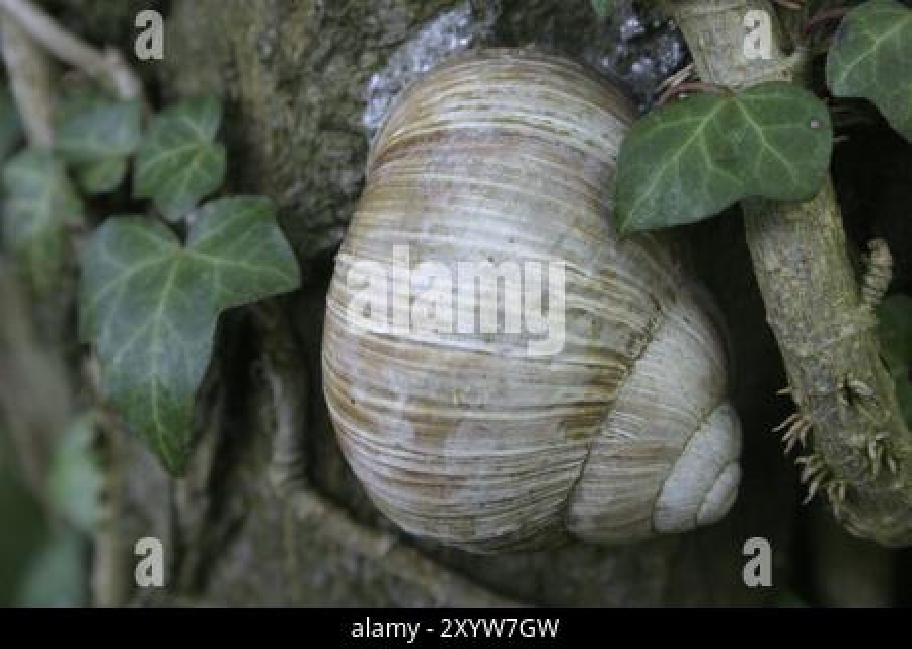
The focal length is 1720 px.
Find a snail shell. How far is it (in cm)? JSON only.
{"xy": [489, 388], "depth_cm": 12.5}
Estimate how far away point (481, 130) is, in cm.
12.8
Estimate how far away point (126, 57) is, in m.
0.164
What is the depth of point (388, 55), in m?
0.143
